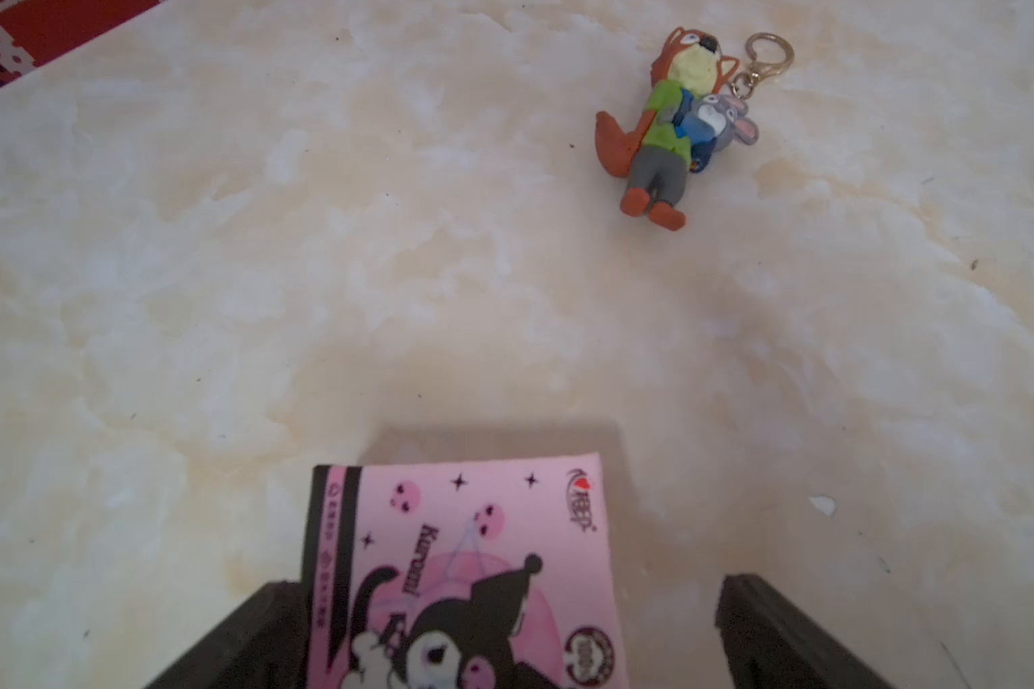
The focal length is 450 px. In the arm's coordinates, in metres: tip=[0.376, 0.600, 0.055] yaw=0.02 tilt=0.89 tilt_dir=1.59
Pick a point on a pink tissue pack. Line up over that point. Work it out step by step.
Pink tissue pack: pixel (460, 597)
Where the gripper would land: (506, 615)
Offset right in the image ~ -0.010 m
Offset up in the image ~ 0.003 m
Image right, in the arm's axes = (cos(yaw), sin(yaw)) = (cos(0.02), sin(0.02)) = (1.000, 0.020)
Image up, in the arm's axes = (-sin(yaw), cos(yaw)) = (-0.020, 1.000)
Move = offset right * image right + offset up * image up = -0.010 * (1.000, 0.020) + 0.003 * (-0.020, 1.000) = (-0.010, 0.003) m
Goal = tip + move = (0.376, 0.600) + (-0.010, 0.003) = (0.366, 0.603) m
Distance to move = sqrt((-0.010)**2 + 0.003**2) = 0.010 m
Lined up before moving (within 0.02 m)? 0.010 < 0.02, so yes
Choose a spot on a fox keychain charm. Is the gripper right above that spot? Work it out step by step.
Fox keychain charm: pixel (668, 127)
Where the gripper would land: (506, 615)
Offset right in the image ~ 0.057 m
Offset up in the image ~ 0.141 m
Image right, in the arm's axes = (cos(yaw), sin(yaw)) = (cos(0.02), sin(0.02)) = (1.000, 0.020)
Image up, in the arm's axes = (-sin(yaw), cos(yaw)) = (-0.020, 1.000)
Move = offset right * image right + offset up * image up = 0.057 * (1.000, 0.020) + 0.141 * (-0.020, 1.000) = (0.054, 0.142) m
Goal = tip + move = (0.376, 0.600) + (0.054, 0.142) = (0.430, 0.742) m
Distance to move = sqrt(0.054**2 + 0.142**2) = 0.152 m
Lined up (within 0.02 m)? 0.152 >= 0.02, so no
